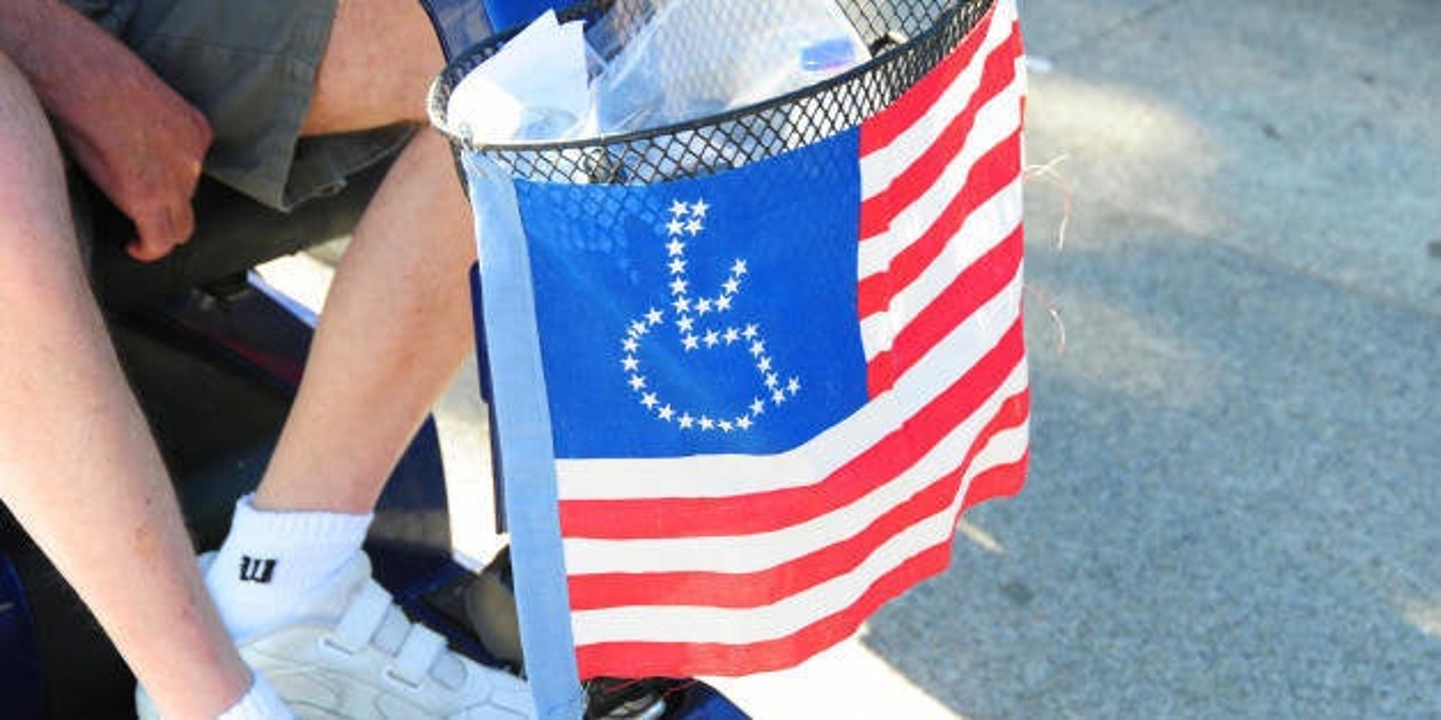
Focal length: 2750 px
* **the white athletic sock near (x=278, y=562) or the point at (x=661, y=196) in front:** the point at (x=661, y=196)
* **measured depth of the point at (x=905, y=553):** 1.44 m
* **the white athletic sock near (x=278, y=562) ↔ the point at (x=905, y=553) distance:** 0.40 m
* **the point at (x=127, y=141) z distance from camera:** 1.56 m
* **real distance the point at (x=129, y=191) to the point at (x=661, y=196):** 0.42 m
* **the point at (x=129, y=191) distance from viewpoint:** 1.57 m
